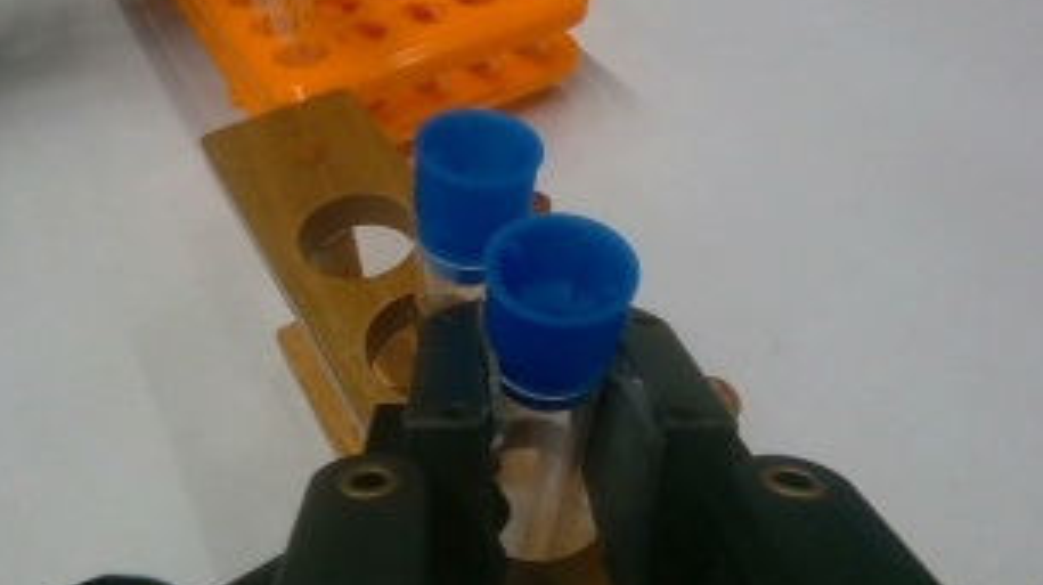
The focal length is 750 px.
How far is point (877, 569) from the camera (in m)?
0.056
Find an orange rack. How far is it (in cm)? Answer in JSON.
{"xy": [446, 1], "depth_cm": 25.8}
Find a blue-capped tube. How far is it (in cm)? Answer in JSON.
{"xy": [552, 248], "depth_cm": 7.2}
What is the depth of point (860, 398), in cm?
21.1
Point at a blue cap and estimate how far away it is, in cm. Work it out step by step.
Position in the image: (477, 148)
Endpoints: (415, 196), (531, 196)
Size in the image = 531 - 415 = 116 px
Physical size ~ 1.2 cm
Distance = focal length * physical size / size in the image = 750 * 1.2 / 116 = 7.8 cm
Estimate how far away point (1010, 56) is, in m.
0.308
